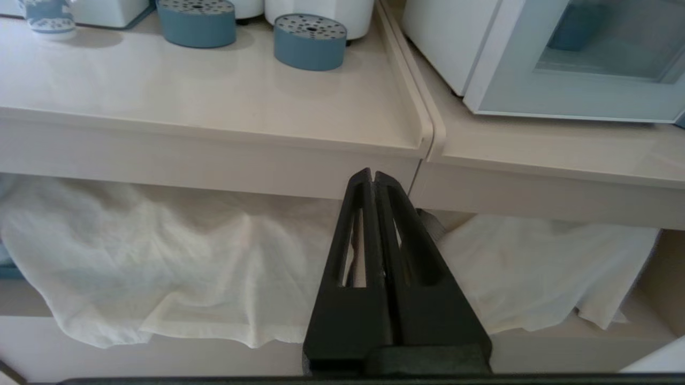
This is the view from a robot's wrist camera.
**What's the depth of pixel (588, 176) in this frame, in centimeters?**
46.4cm

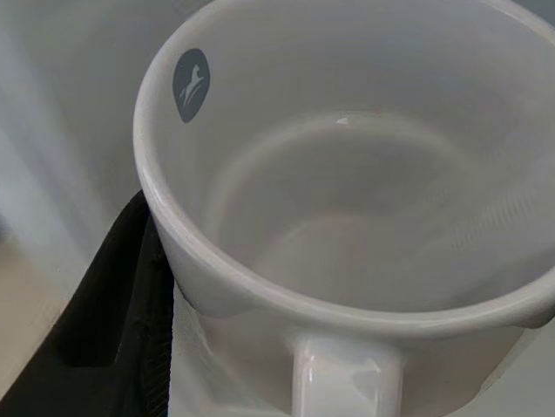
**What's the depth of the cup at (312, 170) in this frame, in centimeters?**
13.4cm

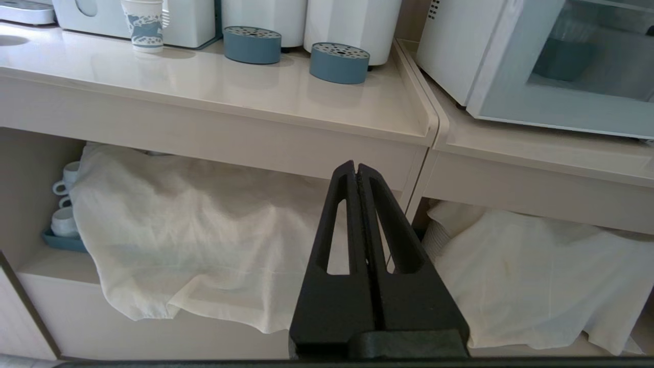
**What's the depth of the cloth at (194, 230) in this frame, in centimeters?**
76.1cm

